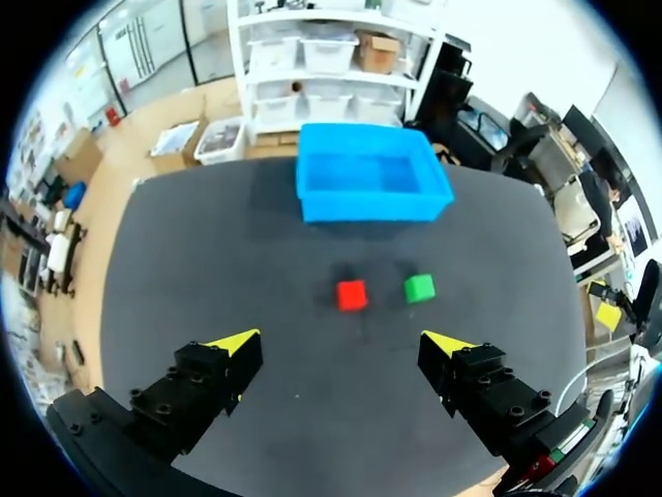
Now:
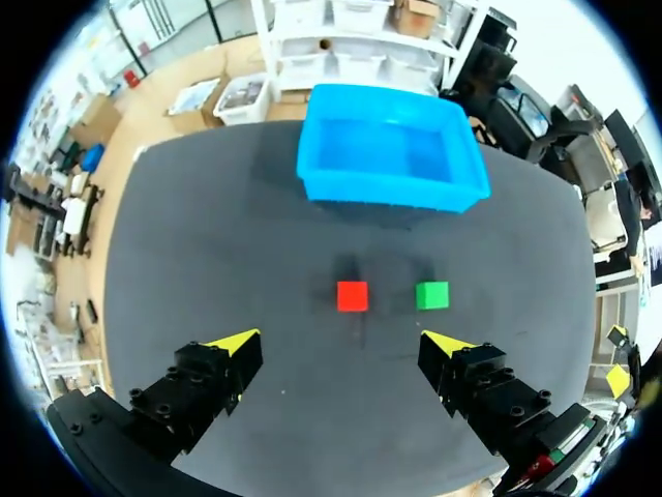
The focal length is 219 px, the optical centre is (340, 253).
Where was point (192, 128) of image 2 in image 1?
[176, 169]
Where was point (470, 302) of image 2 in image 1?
[454, 294]
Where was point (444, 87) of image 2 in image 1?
[407, 118]
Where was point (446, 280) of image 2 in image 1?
[429, 272]
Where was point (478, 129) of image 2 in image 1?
[442, 154]
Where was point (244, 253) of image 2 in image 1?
[248, 269]
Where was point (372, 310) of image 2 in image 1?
[371, 305]
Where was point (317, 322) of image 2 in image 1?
[321, 325]
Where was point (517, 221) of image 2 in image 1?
[485, 221]
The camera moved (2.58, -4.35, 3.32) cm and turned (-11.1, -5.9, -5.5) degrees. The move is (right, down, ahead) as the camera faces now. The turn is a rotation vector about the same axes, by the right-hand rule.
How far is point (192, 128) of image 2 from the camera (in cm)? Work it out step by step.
In image 1: (176, 169)
Lens distortion: too large to triangulate
Depth by eye ≈ 102.9 cm
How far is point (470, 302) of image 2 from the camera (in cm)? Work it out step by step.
In image 1: (454, 294)
Lens distortion: too large to triangulate
Depth by eye ≈ 25.6 cm
